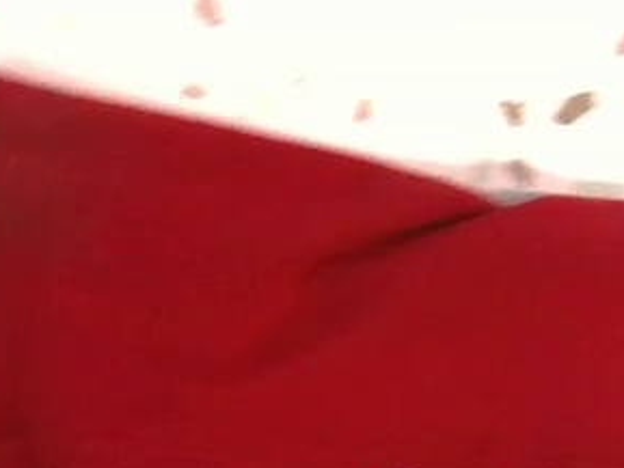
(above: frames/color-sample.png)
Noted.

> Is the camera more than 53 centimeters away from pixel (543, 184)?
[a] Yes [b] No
b
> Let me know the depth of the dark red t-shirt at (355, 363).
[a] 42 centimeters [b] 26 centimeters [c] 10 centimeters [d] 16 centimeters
b
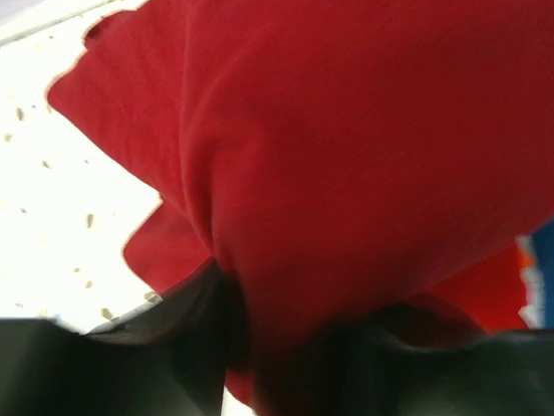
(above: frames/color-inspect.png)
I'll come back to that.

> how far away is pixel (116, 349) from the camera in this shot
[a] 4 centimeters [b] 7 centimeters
a
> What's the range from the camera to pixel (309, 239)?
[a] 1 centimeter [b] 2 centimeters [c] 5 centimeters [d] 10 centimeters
d
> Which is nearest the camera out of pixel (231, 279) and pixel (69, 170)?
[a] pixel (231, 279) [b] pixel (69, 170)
a
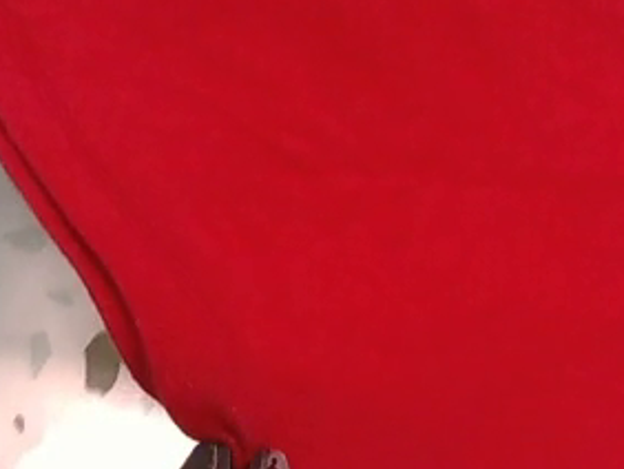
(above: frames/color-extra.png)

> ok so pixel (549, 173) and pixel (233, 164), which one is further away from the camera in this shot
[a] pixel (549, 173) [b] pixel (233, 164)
a
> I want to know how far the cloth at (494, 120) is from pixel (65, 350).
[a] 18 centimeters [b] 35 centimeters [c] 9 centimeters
a
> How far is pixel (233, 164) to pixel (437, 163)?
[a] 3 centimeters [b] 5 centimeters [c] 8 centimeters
c
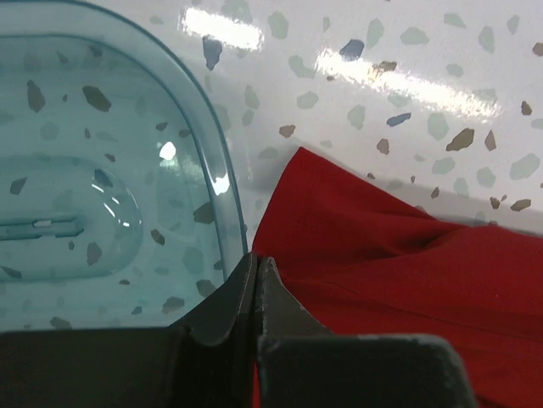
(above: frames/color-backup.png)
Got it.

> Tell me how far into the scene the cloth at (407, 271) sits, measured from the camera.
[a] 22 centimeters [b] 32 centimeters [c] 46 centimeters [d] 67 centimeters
a
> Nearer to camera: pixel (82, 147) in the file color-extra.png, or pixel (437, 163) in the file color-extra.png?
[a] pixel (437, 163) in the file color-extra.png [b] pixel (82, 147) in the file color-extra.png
b
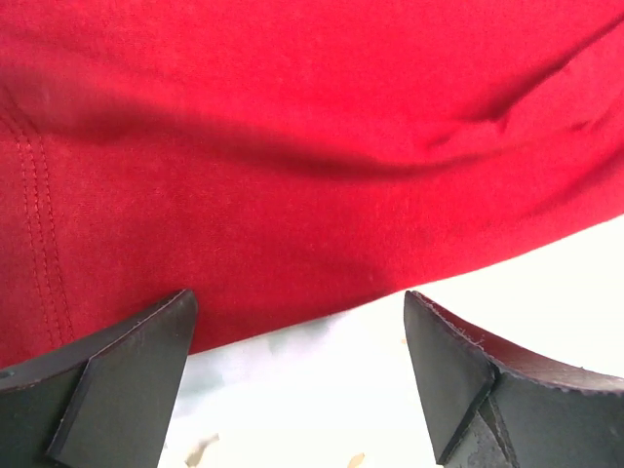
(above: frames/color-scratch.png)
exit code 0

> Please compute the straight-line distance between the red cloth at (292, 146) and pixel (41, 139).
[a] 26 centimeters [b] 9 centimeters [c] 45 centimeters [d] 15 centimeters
b
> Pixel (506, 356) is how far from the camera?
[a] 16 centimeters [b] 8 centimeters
b
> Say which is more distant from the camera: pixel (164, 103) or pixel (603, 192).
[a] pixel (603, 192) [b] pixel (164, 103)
a
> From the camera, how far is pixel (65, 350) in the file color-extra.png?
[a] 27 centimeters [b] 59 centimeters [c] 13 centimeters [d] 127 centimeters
a
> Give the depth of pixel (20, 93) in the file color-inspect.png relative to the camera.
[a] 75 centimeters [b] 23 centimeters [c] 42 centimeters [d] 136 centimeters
c
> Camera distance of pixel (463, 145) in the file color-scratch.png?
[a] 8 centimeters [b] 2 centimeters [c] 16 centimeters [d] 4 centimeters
c
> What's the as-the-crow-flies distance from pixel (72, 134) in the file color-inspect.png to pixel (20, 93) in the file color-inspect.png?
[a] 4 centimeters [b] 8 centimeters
b
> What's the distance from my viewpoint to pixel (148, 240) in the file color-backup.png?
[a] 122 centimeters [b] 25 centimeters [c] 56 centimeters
b
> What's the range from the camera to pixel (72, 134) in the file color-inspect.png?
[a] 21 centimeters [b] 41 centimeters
b
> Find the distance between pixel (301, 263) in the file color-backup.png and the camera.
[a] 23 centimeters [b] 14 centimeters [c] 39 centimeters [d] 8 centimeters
a
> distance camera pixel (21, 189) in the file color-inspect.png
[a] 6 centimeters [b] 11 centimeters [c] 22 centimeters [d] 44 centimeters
d
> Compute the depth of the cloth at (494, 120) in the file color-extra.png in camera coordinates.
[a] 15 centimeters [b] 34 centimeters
b
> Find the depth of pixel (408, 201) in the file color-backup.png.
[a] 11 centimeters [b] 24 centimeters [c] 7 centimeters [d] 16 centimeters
b
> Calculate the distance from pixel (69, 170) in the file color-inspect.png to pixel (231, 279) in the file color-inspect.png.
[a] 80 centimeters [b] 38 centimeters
b
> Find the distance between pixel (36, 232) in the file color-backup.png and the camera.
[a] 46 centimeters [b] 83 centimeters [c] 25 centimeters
c
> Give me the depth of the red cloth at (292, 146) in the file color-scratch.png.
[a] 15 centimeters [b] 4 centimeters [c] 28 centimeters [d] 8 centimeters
a
